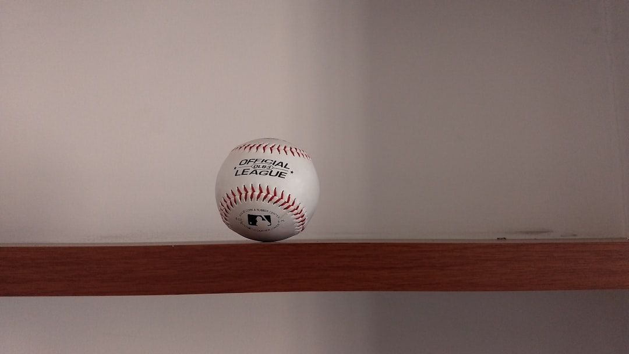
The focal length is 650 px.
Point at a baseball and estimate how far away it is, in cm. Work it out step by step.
Pixel: (267, 189)
Edges: (229, 227), (305, 151)
Apparent span = √((305 - 229)² + (227 - 151)²) = 107 px
True span ≈ 7.4 cm
Distance = focal length · true span / apparent span = 650 · 7.4 / 107 = 45.0 cm
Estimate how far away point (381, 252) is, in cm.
43.8
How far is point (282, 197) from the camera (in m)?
0.441
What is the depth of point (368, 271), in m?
0.436
